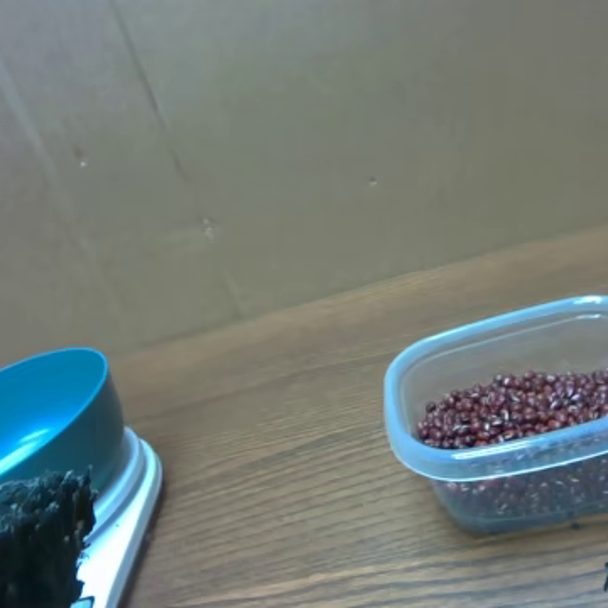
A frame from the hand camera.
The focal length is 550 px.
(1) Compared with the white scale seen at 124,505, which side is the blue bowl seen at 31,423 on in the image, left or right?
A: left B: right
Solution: A
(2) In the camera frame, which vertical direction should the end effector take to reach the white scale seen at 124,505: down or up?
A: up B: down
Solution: B
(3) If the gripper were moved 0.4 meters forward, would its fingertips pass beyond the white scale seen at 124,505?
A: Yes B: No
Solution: A
